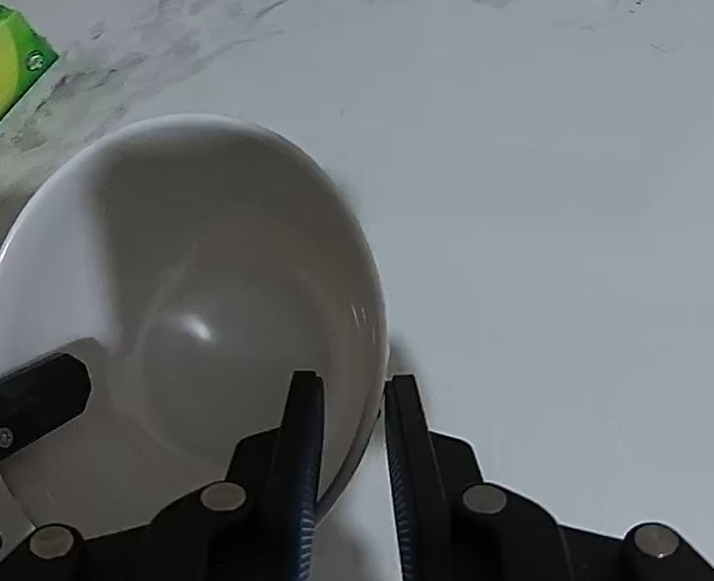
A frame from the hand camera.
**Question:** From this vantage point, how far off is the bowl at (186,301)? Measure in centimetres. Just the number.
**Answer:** 17.5

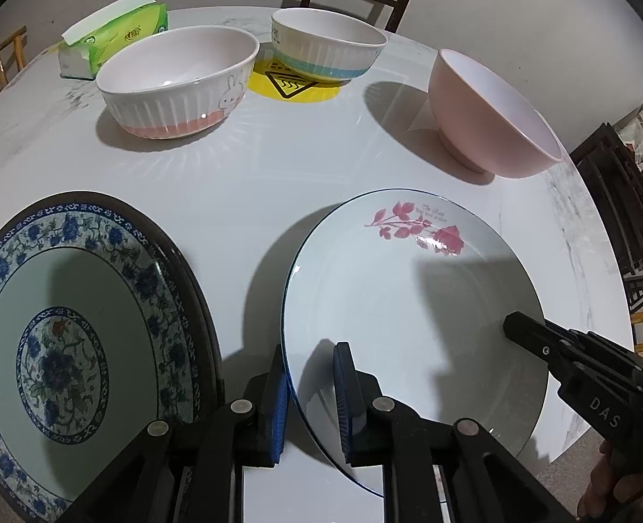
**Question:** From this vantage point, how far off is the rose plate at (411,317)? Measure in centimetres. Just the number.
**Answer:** 15.2

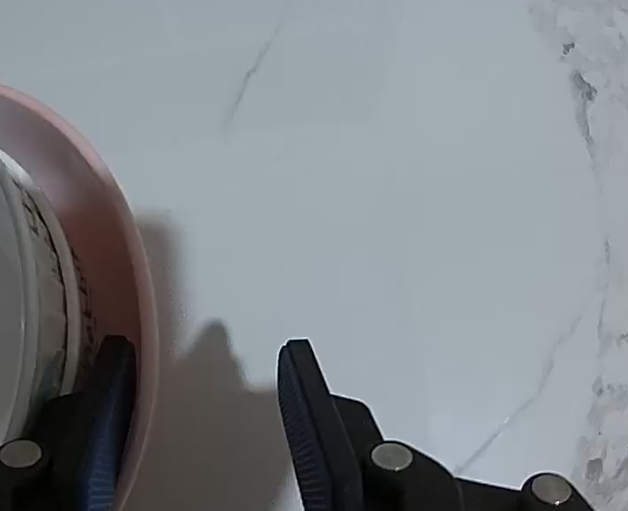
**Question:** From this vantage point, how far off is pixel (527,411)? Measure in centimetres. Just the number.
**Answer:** 18.4

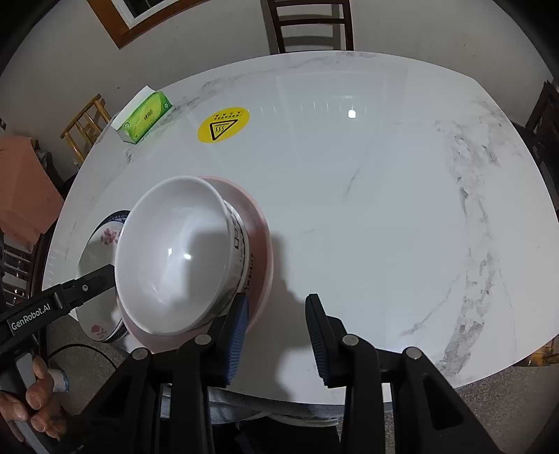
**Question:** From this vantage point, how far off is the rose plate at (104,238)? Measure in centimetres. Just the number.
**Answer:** 25.5

